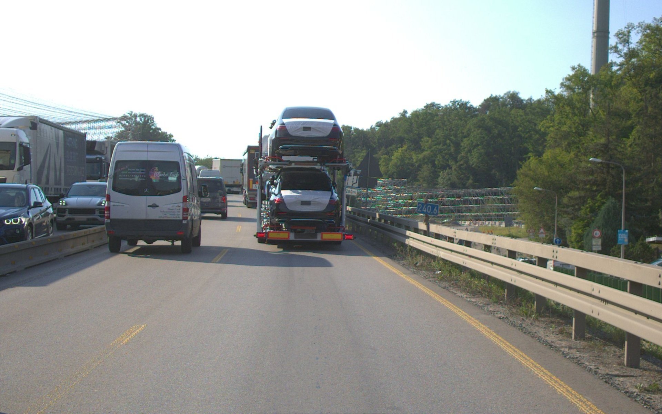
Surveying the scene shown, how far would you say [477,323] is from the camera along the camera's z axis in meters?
13.6

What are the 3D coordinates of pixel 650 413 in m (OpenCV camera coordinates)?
(2.21, 1.44, 8.12)

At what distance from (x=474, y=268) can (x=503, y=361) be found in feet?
32.6

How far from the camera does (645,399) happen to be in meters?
8.85

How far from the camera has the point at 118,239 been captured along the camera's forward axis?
90.0 ft

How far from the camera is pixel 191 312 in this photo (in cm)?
1443

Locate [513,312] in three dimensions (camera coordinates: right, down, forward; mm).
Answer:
(2349, 1373, 14984)

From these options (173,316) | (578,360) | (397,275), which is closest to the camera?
(578,360)

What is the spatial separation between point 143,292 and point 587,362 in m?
8.16

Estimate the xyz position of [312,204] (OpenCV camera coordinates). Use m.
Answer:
(-0.42, 0.04, 29.91)

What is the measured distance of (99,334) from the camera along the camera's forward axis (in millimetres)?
12184

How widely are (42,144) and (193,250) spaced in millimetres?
16913

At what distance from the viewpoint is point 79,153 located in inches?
1983

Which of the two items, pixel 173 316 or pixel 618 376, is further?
pixel 173 316

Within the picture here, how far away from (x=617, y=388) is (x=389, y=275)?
12638mm

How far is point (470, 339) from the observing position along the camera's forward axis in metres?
12.0

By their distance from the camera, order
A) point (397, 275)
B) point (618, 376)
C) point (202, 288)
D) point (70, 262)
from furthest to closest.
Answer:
point (70, 262), point (397, 275), point (202, 288), point (618, 376)

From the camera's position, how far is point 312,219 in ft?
97.8

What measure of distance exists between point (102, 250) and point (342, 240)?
20.4 feet

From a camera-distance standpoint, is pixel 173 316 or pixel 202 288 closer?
pixel 173 316

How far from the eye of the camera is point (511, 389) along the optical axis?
29.5 ft

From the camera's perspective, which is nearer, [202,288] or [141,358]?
[141,358]

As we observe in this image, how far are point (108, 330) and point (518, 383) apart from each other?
200 inches
